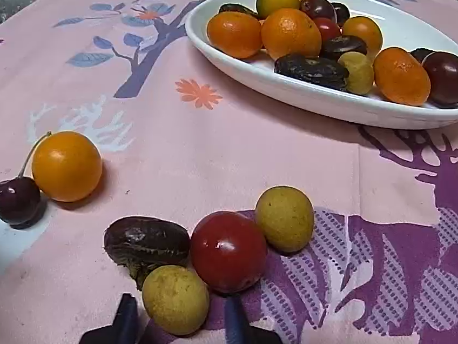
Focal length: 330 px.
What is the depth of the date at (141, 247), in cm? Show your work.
Physical size ≈ 3.0 cm
Edge pixels: (114, 262), (181, 226)
Apparent size = √((181 − 114)² + (262 − 226)²) = 76 px
Distance from the camera = focal length × physical size ÷ apparent size = 330 × 3.0 ÷ 76 = 13.0 cm
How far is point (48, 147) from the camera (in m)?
0.16
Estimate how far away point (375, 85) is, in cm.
19.4
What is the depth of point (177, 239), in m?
0.13
